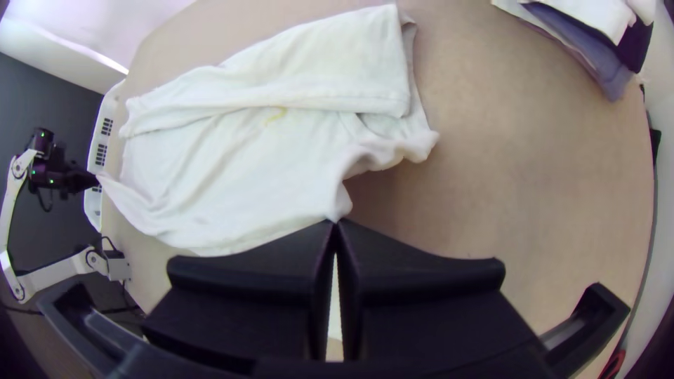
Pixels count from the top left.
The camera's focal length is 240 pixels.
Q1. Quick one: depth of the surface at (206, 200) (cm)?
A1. ~26.5 cm.

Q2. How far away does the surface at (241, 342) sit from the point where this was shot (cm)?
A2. ~2.8 cm.

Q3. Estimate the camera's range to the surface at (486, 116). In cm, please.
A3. ~18.5 cm.

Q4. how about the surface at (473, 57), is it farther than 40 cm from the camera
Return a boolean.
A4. False

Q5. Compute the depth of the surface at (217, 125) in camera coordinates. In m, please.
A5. ~0.275 m.

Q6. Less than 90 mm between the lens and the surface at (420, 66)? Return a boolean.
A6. False

